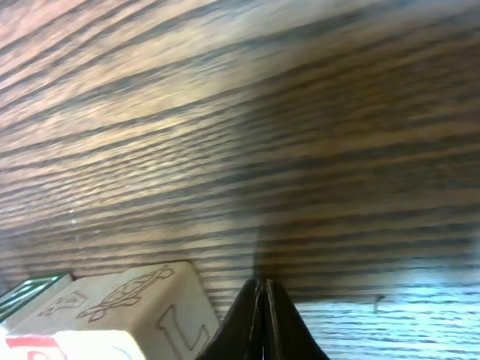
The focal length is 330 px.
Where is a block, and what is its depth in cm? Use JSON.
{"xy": [135, 314], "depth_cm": 8.7}
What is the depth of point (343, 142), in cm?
7.6
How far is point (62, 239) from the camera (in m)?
0.125
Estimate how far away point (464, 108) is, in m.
0.066
